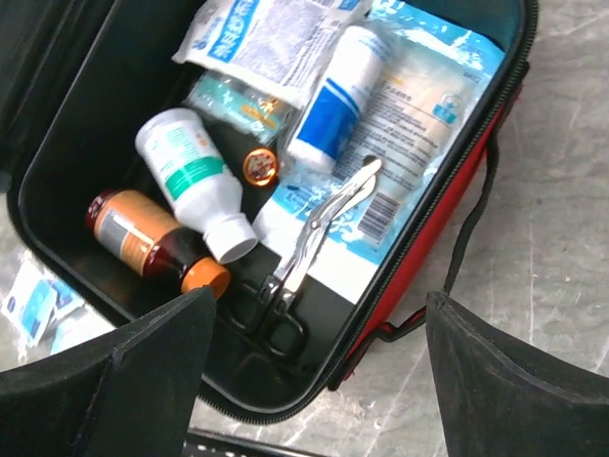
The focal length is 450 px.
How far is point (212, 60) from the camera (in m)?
0.279
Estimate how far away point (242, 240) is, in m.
0.272
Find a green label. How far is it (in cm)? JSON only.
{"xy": [193, 180], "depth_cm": 27.0}
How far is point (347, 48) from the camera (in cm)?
25.3
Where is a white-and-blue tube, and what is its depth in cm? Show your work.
Location: (337, 97)
Edges: (307, 168), (372, 31)
Apparent size = √((372 - 307)² + (168 - 31)²) = 152 px
Real size ≈ 8.6 cm
Distance from the camera = focal length × real size / apparent size = 450 × 8.6 / 152 = 25.5 cm
